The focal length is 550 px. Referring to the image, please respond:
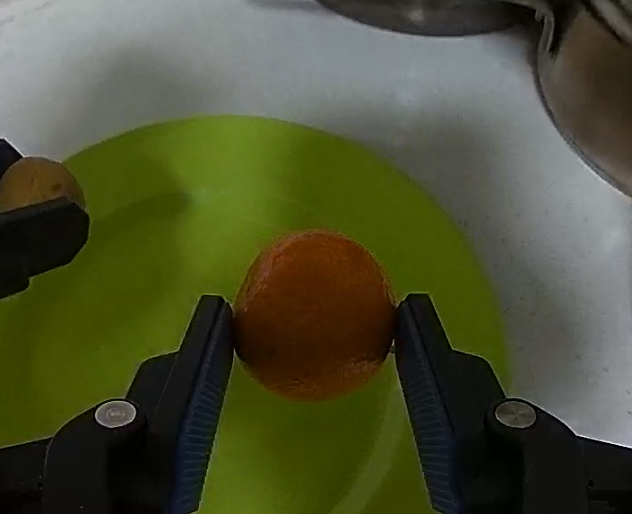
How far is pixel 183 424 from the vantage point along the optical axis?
8.1 cm

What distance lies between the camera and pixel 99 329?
20.5 centimetres

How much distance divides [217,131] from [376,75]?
0.304 feet

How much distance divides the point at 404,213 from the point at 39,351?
0.504ft

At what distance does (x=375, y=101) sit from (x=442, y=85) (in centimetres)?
3.7

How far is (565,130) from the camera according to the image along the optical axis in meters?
0.239

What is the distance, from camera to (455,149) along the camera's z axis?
24.6 cm

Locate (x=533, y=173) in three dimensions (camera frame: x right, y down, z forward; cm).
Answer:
(10.0, -3.5, 23.7)

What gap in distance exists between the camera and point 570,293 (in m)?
0.208

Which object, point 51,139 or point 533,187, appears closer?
point 533,187

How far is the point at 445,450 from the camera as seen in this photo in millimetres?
78

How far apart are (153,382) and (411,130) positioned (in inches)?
7.66

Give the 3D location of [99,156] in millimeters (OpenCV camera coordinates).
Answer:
(-96, -42, 227)

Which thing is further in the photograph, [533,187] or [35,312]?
[533,187]

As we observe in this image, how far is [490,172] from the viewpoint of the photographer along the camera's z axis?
0.782 feet

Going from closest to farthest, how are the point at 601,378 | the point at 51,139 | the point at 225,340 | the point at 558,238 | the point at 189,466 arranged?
the point at 189,466 → the point at 225,340 → the point at 601,378 → the point at 558,238 → the point at 51,139

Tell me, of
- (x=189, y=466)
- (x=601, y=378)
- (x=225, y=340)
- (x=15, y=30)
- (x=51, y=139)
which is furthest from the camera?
(x=15, y=30)

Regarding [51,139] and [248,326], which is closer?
[248,326]

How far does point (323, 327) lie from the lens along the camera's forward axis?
11.1 cm

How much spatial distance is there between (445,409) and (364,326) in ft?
0.108

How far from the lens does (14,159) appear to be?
5.59 inches

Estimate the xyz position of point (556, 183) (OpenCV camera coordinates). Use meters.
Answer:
(0.110, -0.030, 0.234)

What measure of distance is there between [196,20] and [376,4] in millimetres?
108
